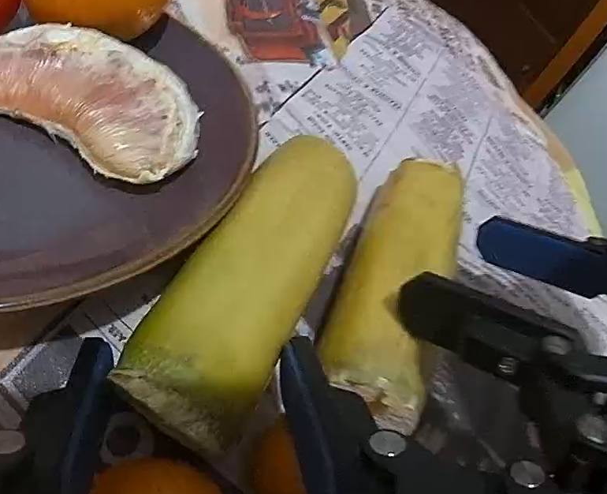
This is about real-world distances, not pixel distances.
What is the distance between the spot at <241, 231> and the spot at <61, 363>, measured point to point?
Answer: 6.2 centimeters
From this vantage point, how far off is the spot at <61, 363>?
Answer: 11.8 centimeters
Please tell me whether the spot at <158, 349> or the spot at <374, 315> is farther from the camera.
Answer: the spot at <374, 315>
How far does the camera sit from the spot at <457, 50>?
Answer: 30.9 centimeters
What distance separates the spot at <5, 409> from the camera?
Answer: 10.5 centimeters
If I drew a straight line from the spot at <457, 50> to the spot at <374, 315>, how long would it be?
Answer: 24.6 centimeters
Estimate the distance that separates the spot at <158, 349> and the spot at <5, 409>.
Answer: 5.0 centimeters
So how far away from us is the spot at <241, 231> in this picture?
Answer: 13.4 centimeters
